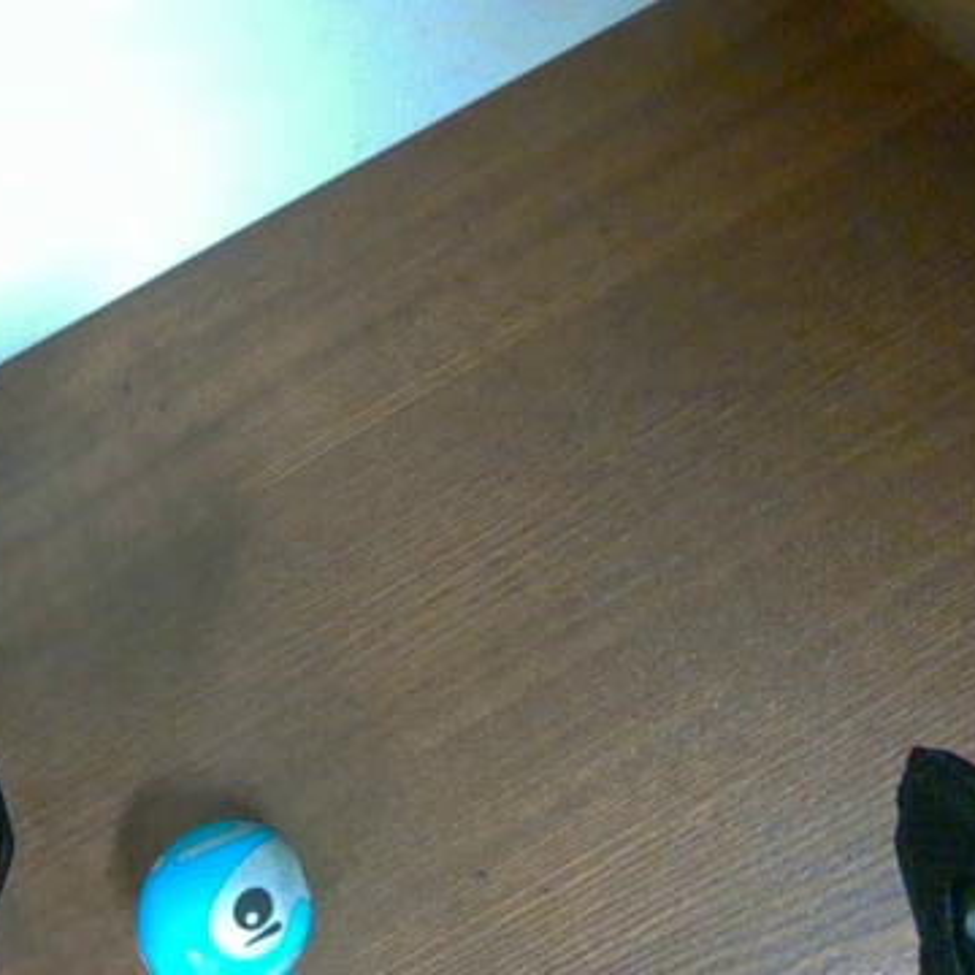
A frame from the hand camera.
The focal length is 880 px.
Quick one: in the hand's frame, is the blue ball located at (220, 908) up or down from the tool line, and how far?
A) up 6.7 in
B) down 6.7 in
B)
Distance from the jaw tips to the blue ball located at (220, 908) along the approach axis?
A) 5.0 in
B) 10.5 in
A)
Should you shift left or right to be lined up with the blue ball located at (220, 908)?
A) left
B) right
A)
